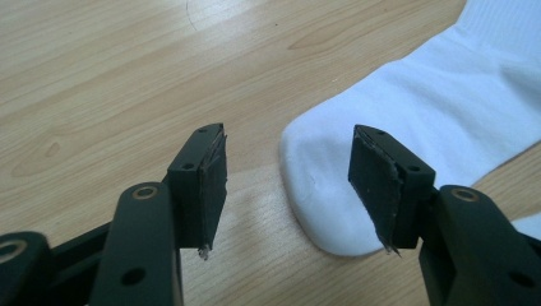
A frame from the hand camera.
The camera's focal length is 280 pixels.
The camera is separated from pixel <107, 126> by 16.4 cm.
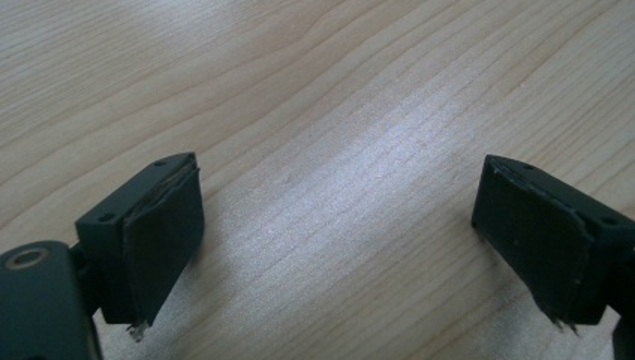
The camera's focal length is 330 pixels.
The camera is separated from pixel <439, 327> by 9.1 cm.
